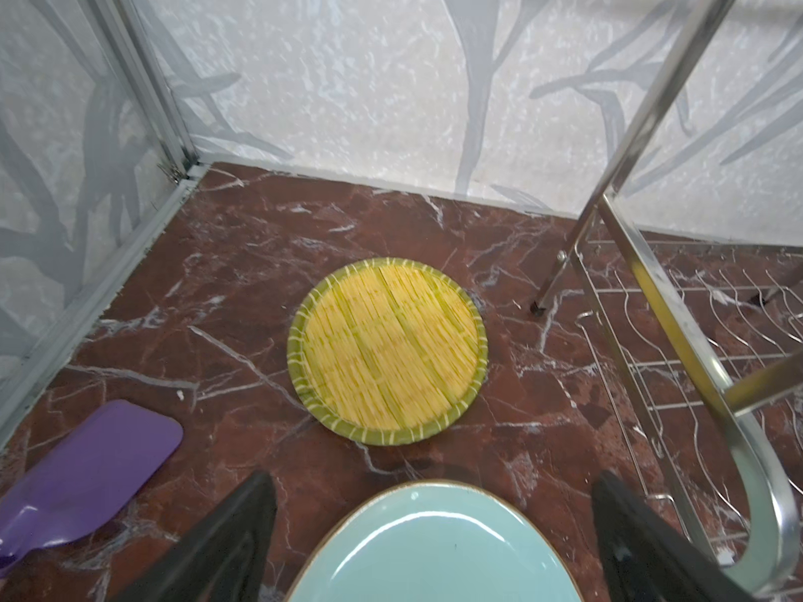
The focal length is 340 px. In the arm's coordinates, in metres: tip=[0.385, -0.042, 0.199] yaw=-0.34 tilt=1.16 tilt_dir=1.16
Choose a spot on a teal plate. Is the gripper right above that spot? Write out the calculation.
Teal plate: at (436, 542)
Spot straight below the gripper: (395, 554)
Error right in the picture ~ 0.029 m
Error up in the picture ~ 0.006 m
Picture right, in the arm's axes = (cos(yaw), sin(yaw)) = (cos(-0.34), sin(-0.34)) = (0.943, -0.333)
Picture up, in the arm's axes = (-sin(yaw), cos(yaw)) = (0.333, 0.943)
Move = error right * picture right + error up * picture up = 0.029 * (0.943, -0.333) + 0.006 * (0.333, 0.943) = (0.029, -0.004) m
Target = tip + move = (0.385, -0.042) + (0.029, -0.004) = (0.414, -0.046) m
Distance to move = sqrt(0.029**2 + (-0.004)**2) = 0.029 m
Lined up (within 0.02 m)? 0.029 >= 0.02, so no
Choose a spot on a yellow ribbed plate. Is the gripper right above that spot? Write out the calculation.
Yellow ribbed plate: at (386, 337)
Spot straight below the gripper: (395, 554)
Error right in the picture ~ -0.018 m
Error up in the picture ~ 0.160 m
Picture right, in the arm's axes = (cos(yaw), sin(yaw)) = (cos(-0.34), sin(-0.34)) = (0.943, -0.333)
Picture up, in the arm's axes = (-sin(yaw), cos(yaw)) = (0.333, 0.943)
Move = error right * picture right + error up * picture up = -0.018 * (0.943, -0.333) + 0.160 * (0.333, 0.943) = (0.036, 0.157) m
Target = tip + move = (0.385, -0.042) + (0.036, 0.157) = (0.421, 0.115) m
Distance to move = sqrt(0.036**2 + 0.157**2) = 0.161 m
Lined up (within 0.02 m)? 0.161 >= 0.02, so no
